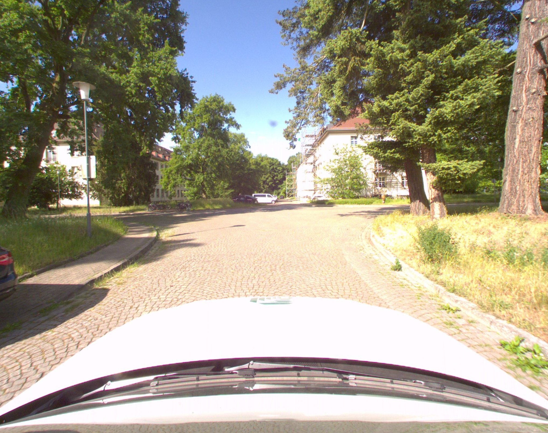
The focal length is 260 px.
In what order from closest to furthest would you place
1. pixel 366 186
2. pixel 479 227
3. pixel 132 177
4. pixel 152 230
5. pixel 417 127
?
pixel 479 227 < pixel 417 127 < pixel 152 230 < pixel 132 177 < pixel 366 186

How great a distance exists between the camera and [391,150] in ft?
33.2

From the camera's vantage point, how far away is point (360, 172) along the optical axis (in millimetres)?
44041

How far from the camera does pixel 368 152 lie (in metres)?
10.7

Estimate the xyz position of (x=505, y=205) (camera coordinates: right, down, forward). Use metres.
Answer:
(8.22, -0.42, 9.50)

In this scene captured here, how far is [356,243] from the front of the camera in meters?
8.20

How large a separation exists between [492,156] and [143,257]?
17140 mm

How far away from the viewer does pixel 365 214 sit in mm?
18398

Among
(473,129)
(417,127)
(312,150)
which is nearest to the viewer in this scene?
(417,127)

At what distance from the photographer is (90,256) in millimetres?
7025

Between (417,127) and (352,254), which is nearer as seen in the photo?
(352,254)

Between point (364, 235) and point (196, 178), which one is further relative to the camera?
point (196, 178)

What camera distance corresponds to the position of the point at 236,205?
3461 cm

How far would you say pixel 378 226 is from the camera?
35.0 feet

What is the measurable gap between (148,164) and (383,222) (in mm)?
34793

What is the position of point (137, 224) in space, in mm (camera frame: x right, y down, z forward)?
(-8103, 470, 15448)

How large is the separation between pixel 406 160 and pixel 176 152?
1788 inches

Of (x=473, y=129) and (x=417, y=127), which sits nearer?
(x=417, y=127)

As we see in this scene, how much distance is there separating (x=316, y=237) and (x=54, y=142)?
2480 cm

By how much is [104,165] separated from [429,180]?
132ft

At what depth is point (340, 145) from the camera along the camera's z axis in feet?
143

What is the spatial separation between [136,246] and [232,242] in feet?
9.74

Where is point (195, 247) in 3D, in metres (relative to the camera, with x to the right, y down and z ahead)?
(-2.40, 0.91, 8.04)
